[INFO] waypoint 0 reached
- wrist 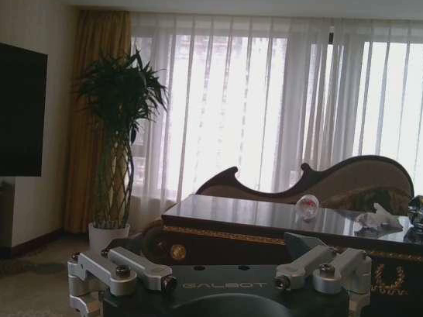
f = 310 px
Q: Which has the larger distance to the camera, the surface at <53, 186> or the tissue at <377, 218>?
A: Ranking the surface at <53, 186> and the tissue at <377, 218> by depth, the farther comes out as the surface at <53, 186>.
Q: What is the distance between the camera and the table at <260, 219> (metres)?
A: The range from the camera to the table at <260, 219> is 0.86 metres.
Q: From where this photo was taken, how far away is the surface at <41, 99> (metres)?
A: Along the camera's viewing axis, the surface at <41, 99> is 2.20 metres out.
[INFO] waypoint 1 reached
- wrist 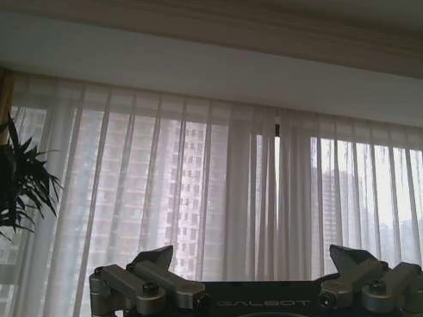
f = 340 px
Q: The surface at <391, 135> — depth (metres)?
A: The camera is separated from the surface at <391, 135> by 2.83 metres.
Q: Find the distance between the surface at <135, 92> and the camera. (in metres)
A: The surface at <135, 92> appears at a camera distance of 2.59 metres.
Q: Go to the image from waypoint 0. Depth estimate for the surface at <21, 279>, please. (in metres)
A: The surface at <21, 279> is at a depth of 2.00 metres.
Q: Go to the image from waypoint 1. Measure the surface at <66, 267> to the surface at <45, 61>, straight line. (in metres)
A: The Euclidean distance from the surface at <66, 267> to the surface at <45, 61> measures 1.29 metres.
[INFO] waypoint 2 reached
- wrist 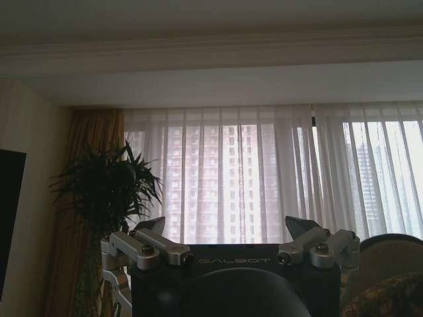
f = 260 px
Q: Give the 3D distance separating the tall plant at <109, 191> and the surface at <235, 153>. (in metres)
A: The vector from the tall plant at <109, 191> to the surface at <235, 153> has a length of 1.25 metres.
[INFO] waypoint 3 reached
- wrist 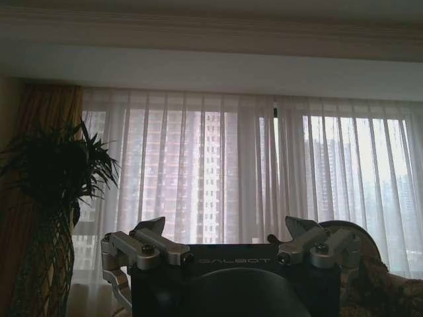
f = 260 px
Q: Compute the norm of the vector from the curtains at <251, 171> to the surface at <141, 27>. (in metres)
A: The distance of the curtains at <251, 171> from the surface at <141, 27> is about 1.53 metres.
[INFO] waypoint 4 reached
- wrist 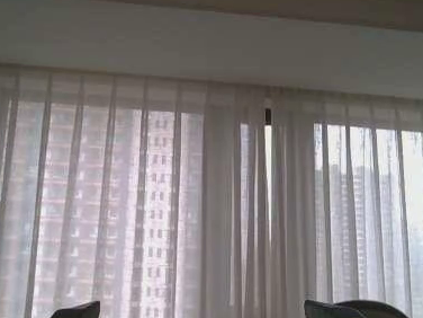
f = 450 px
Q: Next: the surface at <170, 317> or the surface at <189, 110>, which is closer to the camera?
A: Between the surface at <189, 110> and the surface at <170, 317>, the nearer to the camera turns out to be the surface at <170, 317>.
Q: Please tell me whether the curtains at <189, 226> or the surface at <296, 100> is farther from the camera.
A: Of the curtains at <189, 226> and the surface at <296, 100>, the more distant from the viewpoint is the surface at <296, 100>.
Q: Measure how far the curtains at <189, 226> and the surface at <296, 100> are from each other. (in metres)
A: The straight-line distance between the curtains at <189, 226> and the surface at <296, 100> is 1.04 metres.
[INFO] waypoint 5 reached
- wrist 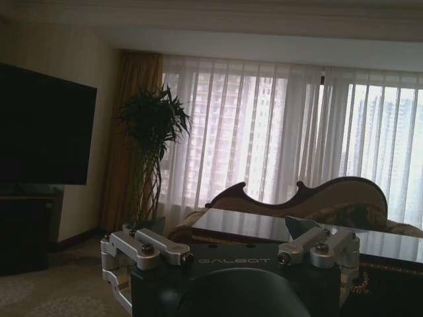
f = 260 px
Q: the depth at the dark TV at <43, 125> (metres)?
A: The z-distance from the camera to the dark TV at <43, 125> is 2.14 metres.
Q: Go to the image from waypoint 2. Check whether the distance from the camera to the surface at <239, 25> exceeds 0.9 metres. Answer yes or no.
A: Yes.
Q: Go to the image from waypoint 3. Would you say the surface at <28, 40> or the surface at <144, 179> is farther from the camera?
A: Of the surface at <28, 40> and the surface at <144, 179>, the more distant from the viewpoint is the surface at <144, 179>.
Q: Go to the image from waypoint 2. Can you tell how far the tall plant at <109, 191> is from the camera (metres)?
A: The distance from the camera to the tall plant at <109, 191> is 1.71 metres.
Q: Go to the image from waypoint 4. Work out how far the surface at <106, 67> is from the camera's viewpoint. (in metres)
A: The distance between the lens and the surface at <106, 67> is 2.42 metres.
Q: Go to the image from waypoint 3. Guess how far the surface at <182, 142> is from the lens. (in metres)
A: The distance between the lens and the surface at <182, 142> is 2.52 metres.
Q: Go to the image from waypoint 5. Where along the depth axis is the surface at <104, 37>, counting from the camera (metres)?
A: The depth of the surface at <104, 37> is 2.69 metres.
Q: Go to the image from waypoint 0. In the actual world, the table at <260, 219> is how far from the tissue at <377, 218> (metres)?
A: A straight line from the table at <260, 219> to the tissue at <377, 218> would be 0.37 metres long.
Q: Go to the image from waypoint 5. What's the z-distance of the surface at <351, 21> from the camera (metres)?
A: From where the picture was taken, the surface at <351, 21> is about 2.13 metres away.
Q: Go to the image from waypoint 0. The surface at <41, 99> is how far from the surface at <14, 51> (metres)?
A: The real-world distance between the surface at <14, 51> and the surface at <41, 99> is approximately 0.35 metres.
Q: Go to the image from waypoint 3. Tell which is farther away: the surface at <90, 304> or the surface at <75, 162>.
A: Comparing how far the surface at <90, 304> and the surface at <75, 162> are from the camera, the farther is the surface at <90, 304>.
